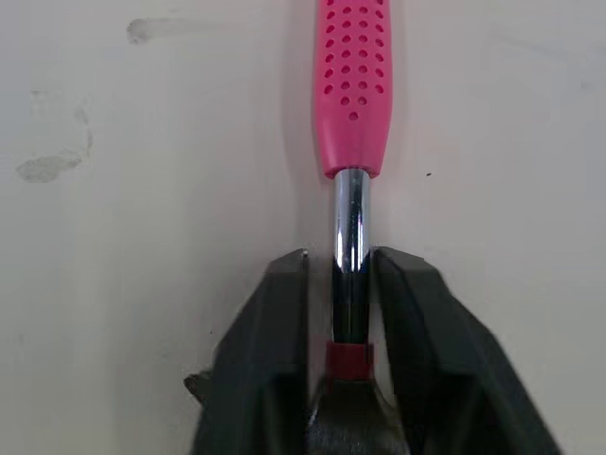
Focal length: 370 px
Along the viewing direction, how far away is the spot at (101,235), in centimetres? Answer: 10.2
Under 20 cm from the camera, the hammer located at (350,114)? Answer: Yes.
Checking: how far is the spot at (45,113) from the hammer located at (350,114), in centimetres? Answer: 9.1
Work out how far the spot at (45,113) is from the camera's viewpoint. (in centimetres) Answer: 11.0
Let me know the depth of the spot at (369,103). (in centimetres) Answer: 9.8
Let me check the distance from the spot at (101,235) to the spot at (111,383). (in centimetres) Answer: 3.9
